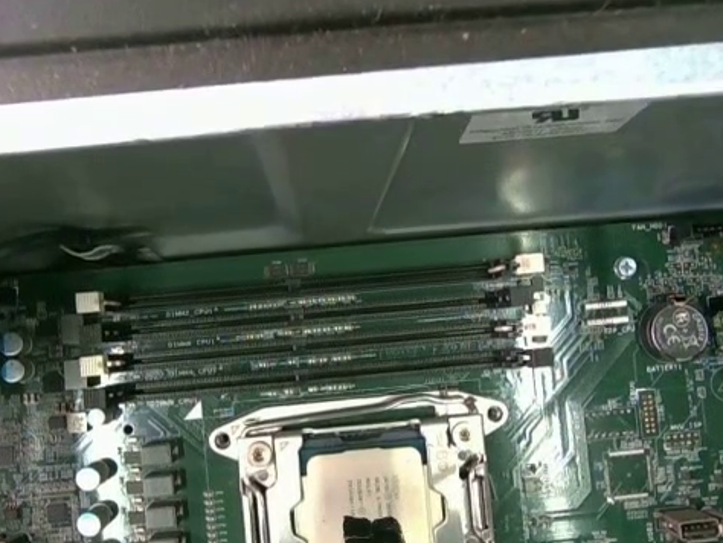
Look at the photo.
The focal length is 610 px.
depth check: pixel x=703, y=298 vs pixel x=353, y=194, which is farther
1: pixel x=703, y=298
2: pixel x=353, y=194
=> 1
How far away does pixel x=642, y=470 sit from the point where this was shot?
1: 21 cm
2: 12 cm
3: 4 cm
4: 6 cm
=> 1
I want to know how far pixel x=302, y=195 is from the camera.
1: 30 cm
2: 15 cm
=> 2
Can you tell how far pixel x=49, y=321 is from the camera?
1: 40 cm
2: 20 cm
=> 2
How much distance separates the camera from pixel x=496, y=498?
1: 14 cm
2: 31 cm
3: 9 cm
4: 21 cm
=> 4
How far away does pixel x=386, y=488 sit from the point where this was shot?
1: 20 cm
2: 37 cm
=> 1
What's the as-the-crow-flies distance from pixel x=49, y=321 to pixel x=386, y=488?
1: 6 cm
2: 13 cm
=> 2
